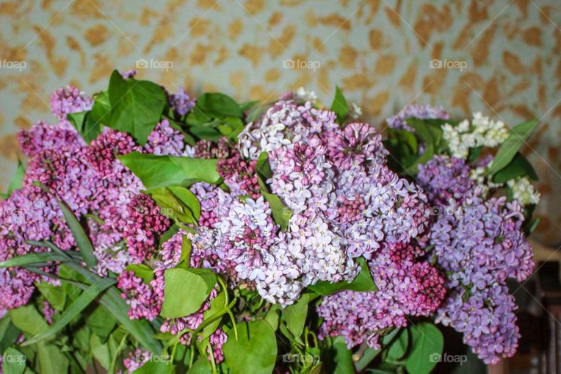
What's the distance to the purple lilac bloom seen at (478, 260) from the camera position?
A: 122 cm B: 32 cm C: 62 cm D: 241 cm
A
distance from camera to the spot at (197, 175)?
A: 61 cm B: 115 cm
B
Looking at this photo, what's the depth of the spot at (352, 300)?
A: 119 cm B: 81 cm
A
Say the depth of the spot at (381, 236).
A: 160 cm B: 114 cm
B
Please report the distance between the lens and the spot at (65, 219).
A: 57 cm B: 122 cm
B
